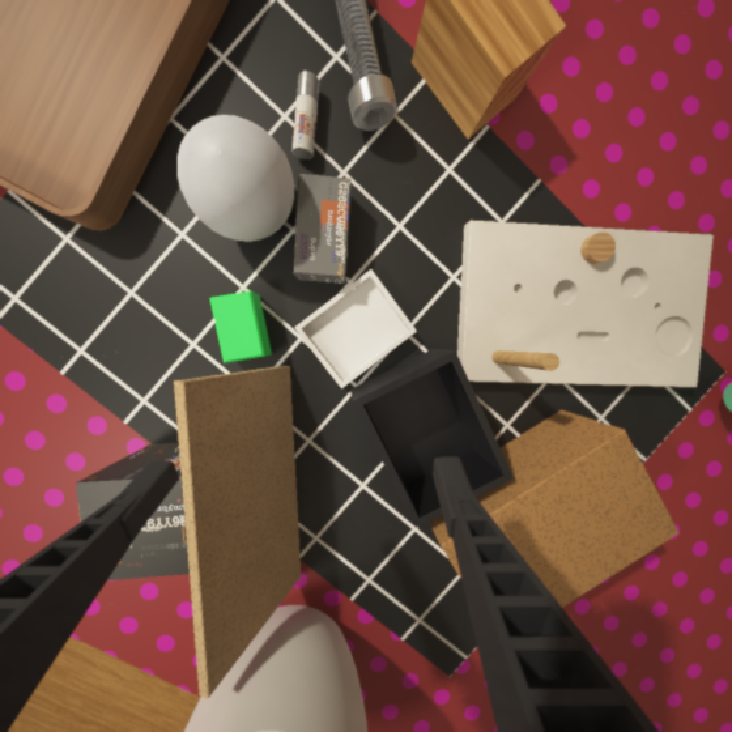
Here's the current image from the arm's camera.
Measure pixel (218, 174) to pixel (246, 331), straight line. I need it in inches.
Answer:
4
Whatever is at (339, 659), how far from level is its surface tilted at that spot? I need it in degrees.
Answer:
81
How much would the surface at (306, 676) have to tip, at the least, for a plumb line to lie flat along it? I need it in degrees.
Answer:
3
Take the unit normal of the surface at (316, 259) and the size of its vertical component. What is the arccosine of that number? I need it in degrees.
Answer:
0
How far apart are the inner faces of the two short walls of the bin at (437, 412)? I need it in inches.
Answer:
3
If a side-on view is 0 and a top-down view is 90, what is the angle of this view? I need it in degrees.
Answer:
84
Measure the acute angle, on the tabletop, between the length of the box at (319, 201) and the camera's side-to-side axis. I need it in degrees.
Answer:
86
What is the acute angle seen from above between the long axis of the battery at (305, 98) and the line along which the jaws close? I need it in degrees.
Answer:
83
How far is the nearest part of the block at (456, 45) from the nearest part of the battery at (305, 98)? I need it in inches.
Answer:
3
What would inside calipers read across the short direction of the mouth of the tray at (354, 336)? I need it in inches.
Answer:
2
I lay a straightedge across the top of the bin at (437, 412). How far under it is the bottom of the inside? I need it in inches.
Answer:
2
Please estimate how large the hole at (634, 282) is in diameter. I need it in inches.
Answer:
1
